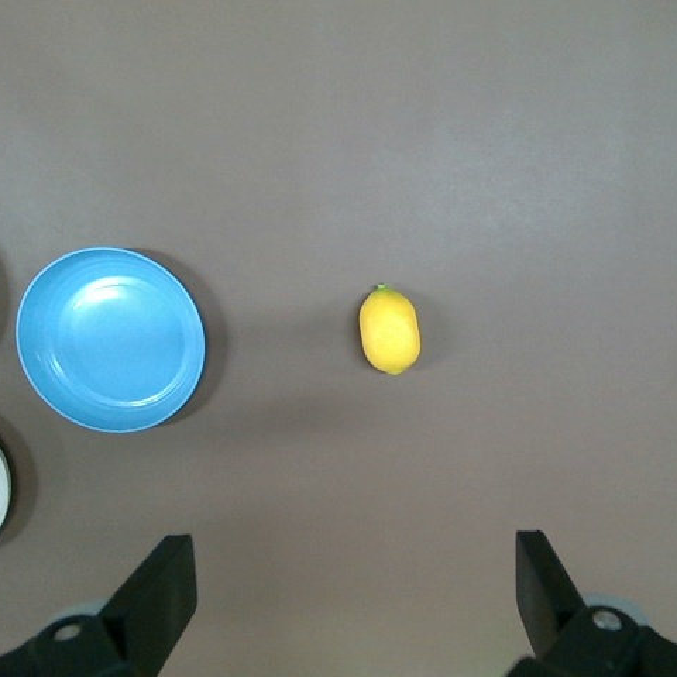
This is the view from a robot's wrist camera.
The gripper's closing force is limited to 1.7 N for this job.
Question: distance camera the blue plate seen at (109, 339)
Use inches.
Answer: 23.3 inches

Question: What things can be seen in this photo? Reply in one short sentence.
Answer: A blue plate, a yellow lemon, part of a white object at the left edge and two black gripper fingers are in view.

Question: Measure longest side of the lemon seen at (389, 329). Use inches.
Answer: 3.5 inches

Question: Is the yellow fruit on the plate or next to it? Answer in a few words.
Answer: Next to the plate

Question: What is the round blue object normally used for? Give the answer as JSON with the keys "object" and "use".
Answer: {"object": "plate", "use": "serving or holding food"}

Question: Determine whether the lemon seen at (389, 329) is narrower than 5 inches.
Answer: Yes

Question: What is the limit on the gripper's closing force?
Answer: 1.7 N

